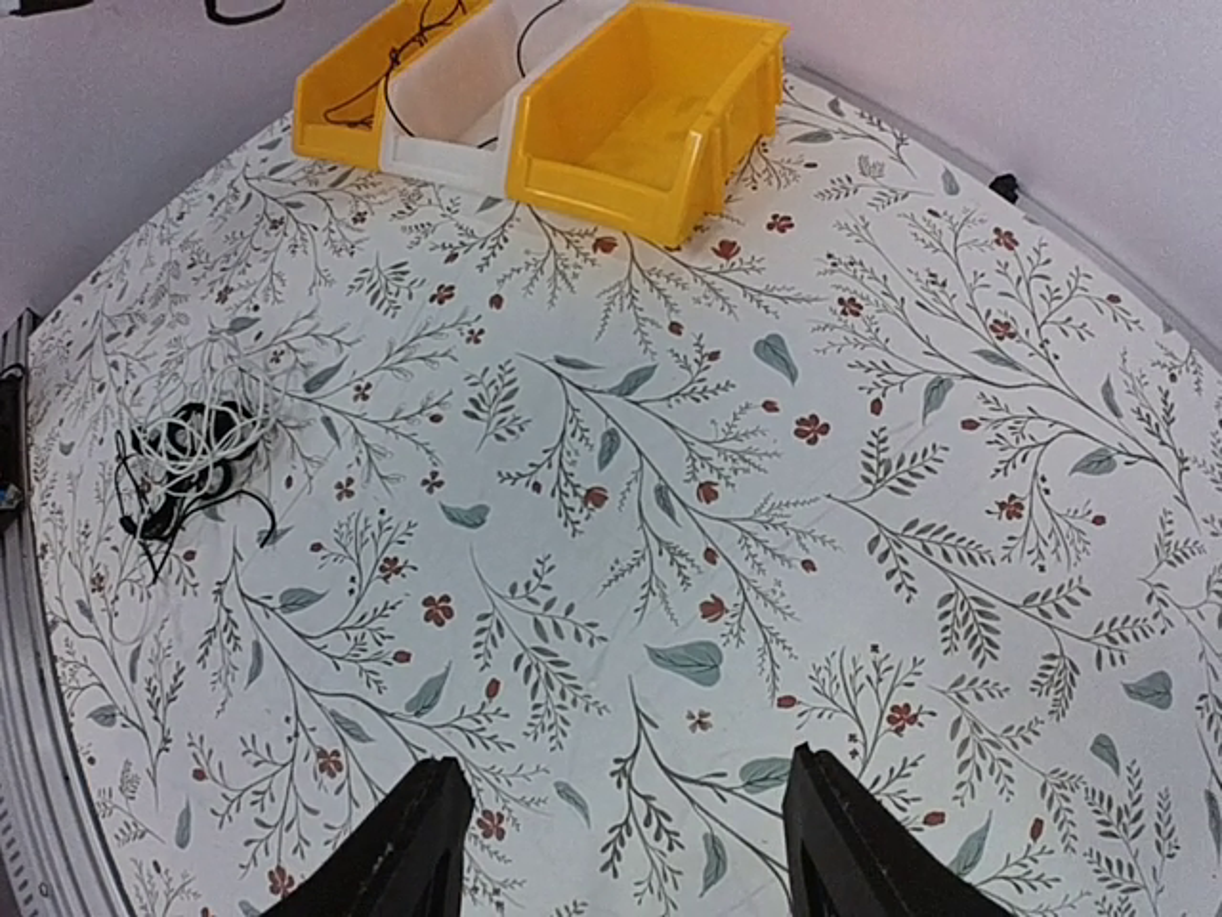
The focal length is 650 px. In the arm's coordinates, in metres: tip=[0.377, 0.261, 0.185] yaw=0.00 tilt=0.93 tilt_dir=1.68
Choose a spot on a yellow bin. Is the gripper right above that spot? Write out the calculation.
Yellow bin: at (634, 132)
Where the gripper would land: (686, 772)
Error right in the image: about -0.007 m
Error up in the image: about 0.403 m
Image right, in the arm's axes = (cos(yaw), sin(yaw)) = (cos(0.00), sin(0.00)) = (1.000, 0.000)
Image up, in the arm's axes = (-sin(yaw), cos(yaw)) = (0.000, 1.000)
Move = error right * image right + error up * image up = -0.007 * (1.000, 0.000) + 0.403 * (0.000, 1.000) = (-0.007, 0.403) m
Target = tip + move = (0.377, 0.261) + (-0.007, 0.403) = (0.370, 0.664) m
Distance to move = sqrt((-0.007)^2 + 0.403^2) = 0.403 m
Lined up (within 0.02 m)? 0.403 >= 0.02, so no
